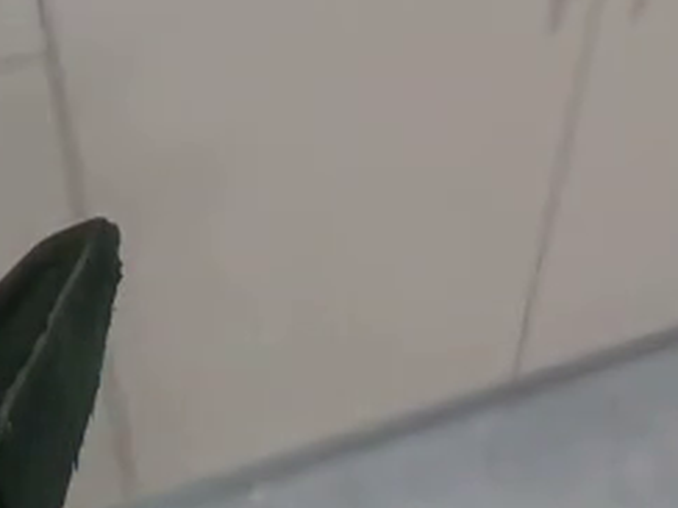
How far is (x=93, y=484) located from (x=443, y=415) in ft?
1.30

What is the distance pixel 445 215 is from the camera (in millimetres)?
873

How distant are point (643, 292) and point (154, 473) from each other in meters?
0.62

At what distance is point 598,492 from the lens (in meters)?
1.01

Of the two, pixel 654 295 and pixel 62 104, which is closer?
pixel 62 104

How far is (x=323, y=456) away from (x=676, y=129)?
0.52 metres

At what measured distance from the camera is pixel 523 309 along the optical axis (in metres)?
1.03

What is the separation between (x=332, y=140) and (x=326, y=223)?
89mm

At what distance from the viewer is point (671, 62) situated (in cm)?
86.6

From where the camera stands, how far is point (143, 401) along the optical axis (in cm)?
84.3

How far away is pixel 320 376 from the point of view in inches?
37.18

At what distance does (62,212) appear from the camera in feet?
2.18

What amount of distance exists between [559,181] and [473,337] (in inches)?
8.44

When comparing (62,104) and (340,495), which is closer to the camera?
(62,104)

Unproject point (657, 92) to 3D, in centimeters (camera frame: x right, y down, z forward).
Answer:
(31.5, -16.0, 88.5)

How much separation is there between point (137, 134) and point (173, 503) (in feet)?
1.49

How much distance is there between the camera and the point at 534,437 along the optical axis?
1049 mm

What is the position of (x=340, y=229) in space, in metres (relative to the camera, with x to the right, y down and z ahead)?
(0.002, -0.023, 0.820)

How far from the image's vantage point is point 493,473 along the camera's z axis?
101.1 centimetres

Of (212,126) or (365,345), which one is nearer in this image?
(212,126)

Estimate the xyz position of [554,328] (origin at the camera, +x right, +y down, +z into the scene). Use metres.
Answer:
(0.258, 0.089, 1.078)
